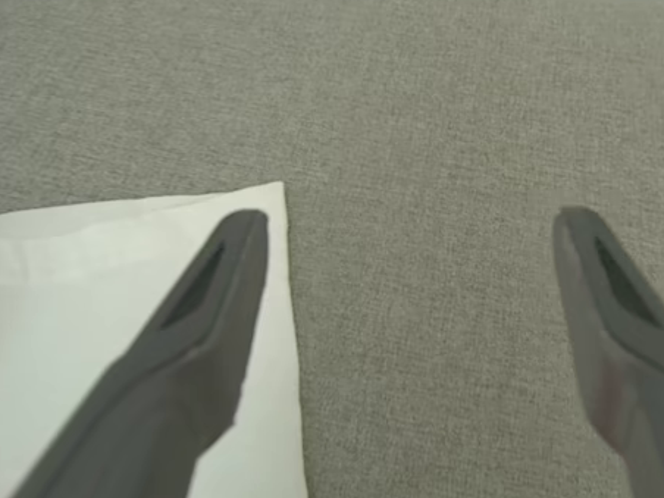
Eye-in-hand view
The spot at pixel (372, 271) appears at a camera distance of 0.229 meters.
The z-distance from the camera to the spot at pixel (6, 62) is 0.275 meters.
Along the camera's viewing axis, the spot at pixel (206, 287) is 0.094 meters out.
Measured point to point, the spot at pixel (372, 271) and the spot at pixel (6, 62) are 0.158 meters apart.
Going straight from the spot at pixel (262, 88) to the spot at pixel (463, 130) covers 0.075 meters.
The distance from the spot at pixel (591, 351) to the spot at pixel (249, 172) is 0.174 meters.
Comparing the spot at pixel (262, 88) with the spot at pixel (591, 351), the object at greater depth is the spot at pixel (262, 88).
The spot at pixel (249, 172) sits 0.247 meters from the camera.
